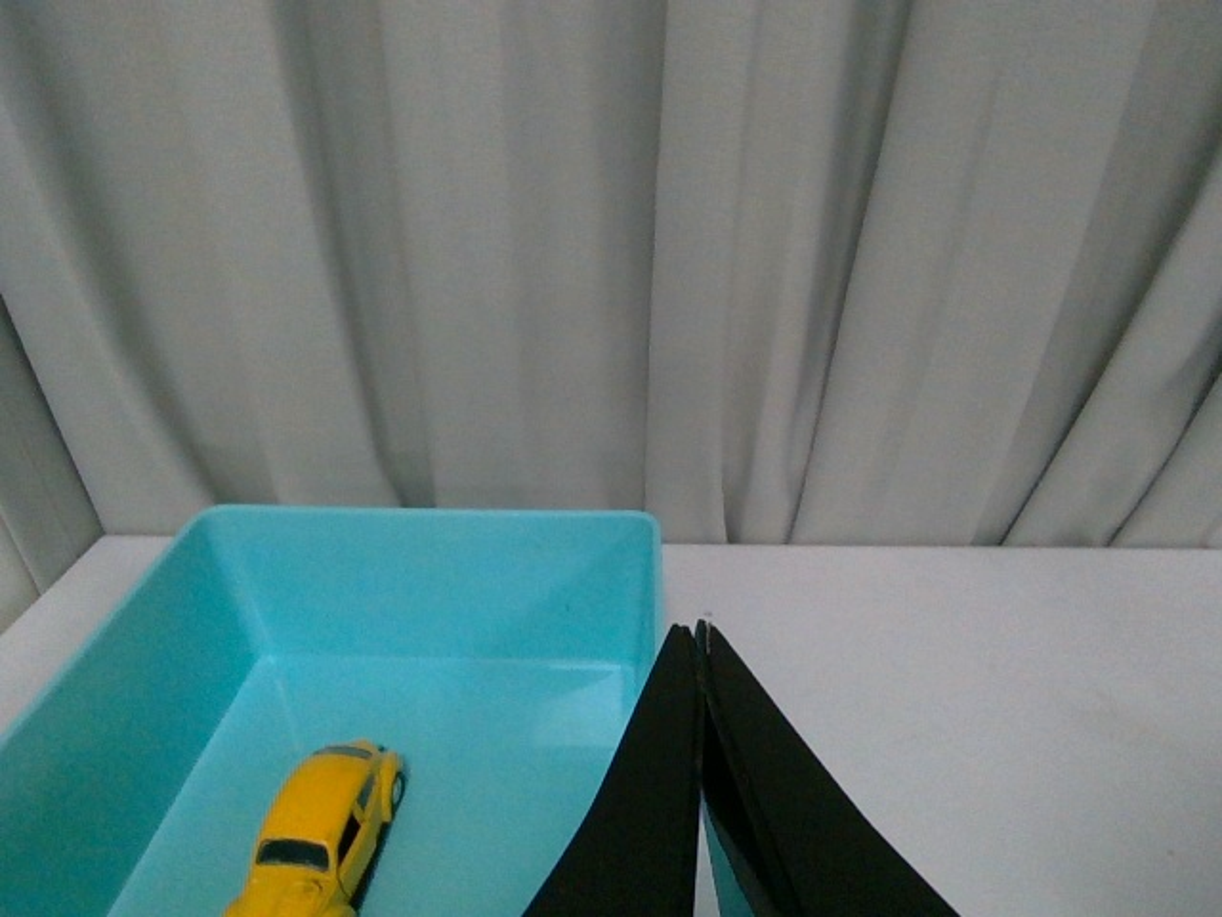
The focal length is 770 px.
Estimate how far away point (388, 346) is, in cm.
47.0
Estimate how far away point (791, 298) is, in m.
0.439
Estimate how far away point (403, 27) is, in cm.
36.4
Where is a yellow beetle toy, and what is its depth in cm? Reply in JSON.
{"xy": [321, 826], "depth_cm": 30.3}
